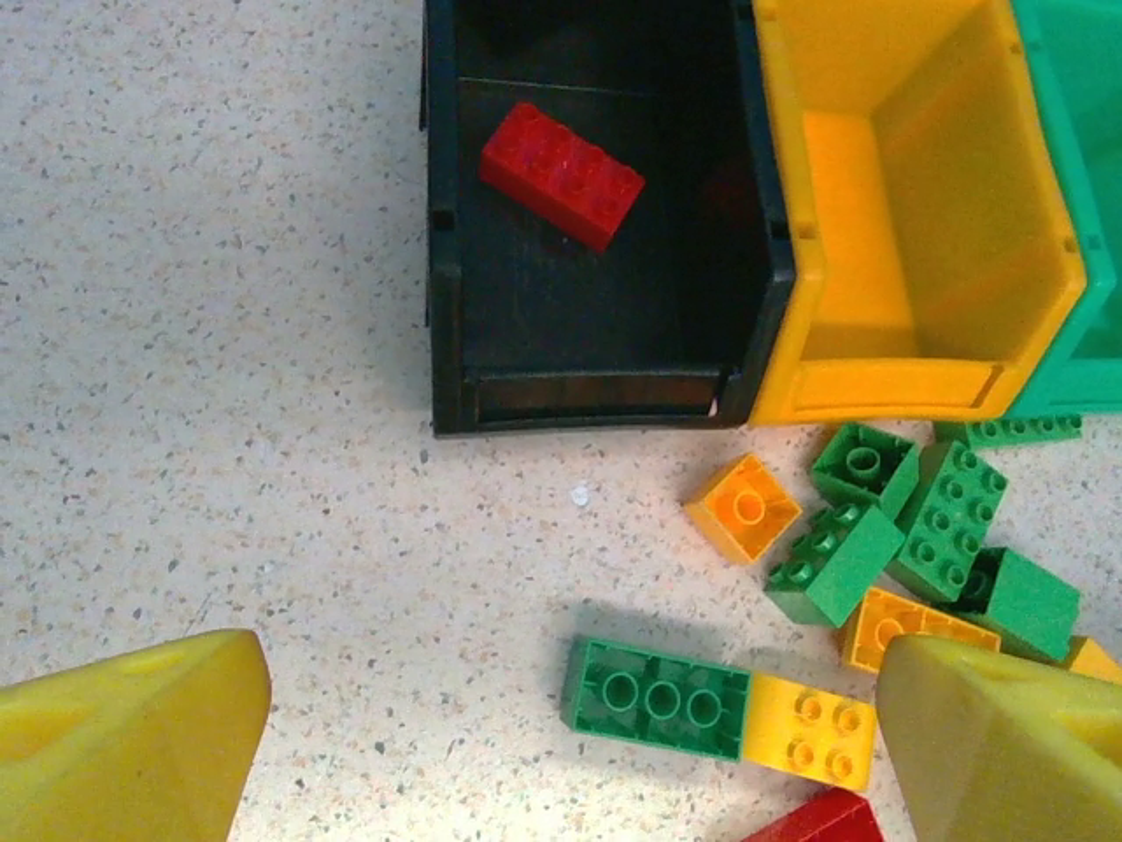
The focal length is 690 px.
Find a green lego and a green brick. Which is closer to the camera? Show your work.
Green lego: at (628, 693), depth ≈ 24.2 cm
Green brick: at (866, 465), depth ≈ 29.1 cm
Compare the depths: 24.2 < 29.1
Closer: green lego
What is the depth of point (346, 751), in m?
0.236
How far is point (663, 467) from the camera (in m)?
0.286
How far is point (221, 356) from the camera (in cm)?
25.8
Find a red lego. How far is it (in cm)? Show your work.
Pixel: (563, 176)
Opposite edges: (494, 134), (625, 217)
Size in pixels = √((625 − 494)² + (217 − 134)²) = 155 px
Actual size ≈ 6.4 cm
Distance from the camera = focal length × actual size / size in pixels = 690 × 6.4 / 155 = 28.5 cm
